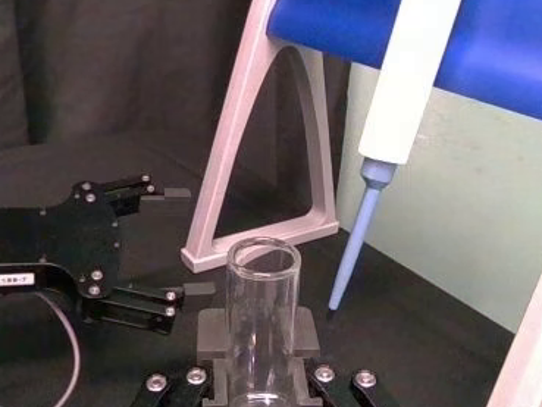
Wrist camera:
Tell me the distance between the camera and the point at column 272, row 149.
About 936 millimetres.
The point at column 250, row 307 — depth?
Around 144 millimetres.
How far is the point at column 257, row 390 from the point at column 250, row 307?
Straight line: 22 millimetres.
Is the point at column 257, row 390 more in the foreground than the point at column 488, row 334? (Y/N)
Y
